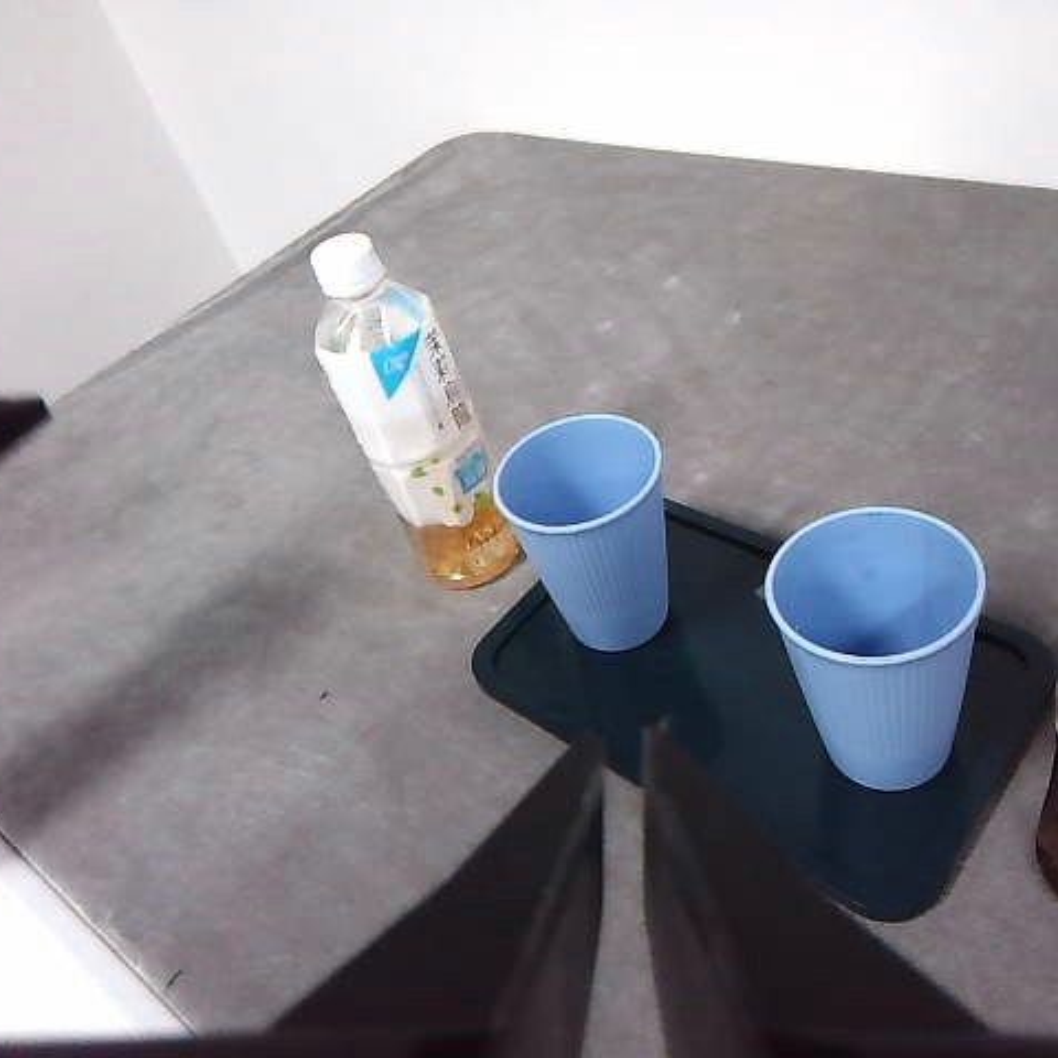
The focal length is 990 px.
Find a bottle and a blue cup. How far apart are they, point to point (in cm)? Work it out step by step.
Bottle: pixel (384, 351), depth ≈ 48.3 cm
Blue cup: pixel (873, 589), depth ≈ 44.1 cm
Offset across the image ≈ 25.4 cm
Depth offset = 48.3 − 44.1 = 4.2 cm
Total distance = √(offset across the image² + depth offset²) = √(25.4² + 4.2²) = 25.7 cm
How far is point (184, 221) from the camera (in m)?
1.57
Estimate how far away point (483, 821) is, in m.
0.48
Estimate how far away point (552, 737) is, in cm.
50.4
